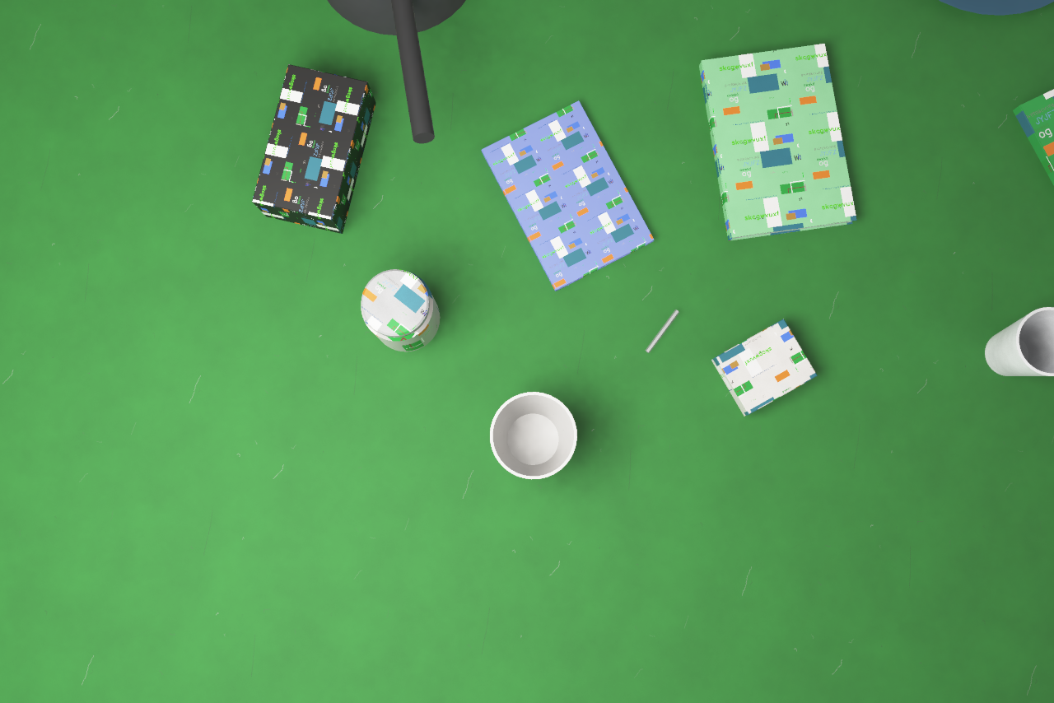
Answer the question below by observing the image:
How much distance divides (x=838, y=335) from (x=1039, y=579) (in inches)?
13.21

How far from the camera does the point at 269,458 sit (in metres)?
1.229

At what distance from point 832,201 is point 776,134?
0.097 meters

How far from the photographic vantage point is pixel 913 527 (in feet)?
4.001

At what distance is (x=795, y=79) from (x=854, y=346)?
305mm

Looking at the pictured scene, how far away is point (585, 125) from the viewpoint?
1265 millimetres

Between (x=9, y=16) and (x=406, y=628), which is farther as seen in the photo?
(x=9, y=16)

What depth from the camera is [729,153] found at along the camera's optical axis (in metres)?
1.253

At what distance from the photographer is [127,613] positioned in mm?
1209

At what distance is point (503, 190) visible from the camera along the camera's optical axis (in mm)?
1257

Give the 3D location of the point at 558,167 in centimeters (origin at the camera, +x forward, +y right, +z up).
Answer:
(125.9, 3.5, 20.5)

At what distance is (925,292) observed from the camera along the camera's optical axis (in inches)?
49.25

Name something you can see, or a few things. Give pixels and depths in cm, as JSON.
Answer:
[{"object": "cup", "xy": [533, 435], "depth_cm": 122.8}]

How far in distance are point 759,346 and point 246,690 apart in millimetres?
659

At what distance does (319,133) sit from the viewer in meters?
1.203

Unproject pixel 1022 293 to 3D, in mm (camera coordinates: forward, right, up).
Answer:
(1251, 549, 64)

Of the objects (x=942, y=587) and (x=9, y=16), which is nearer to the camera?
(x=942, y=587)
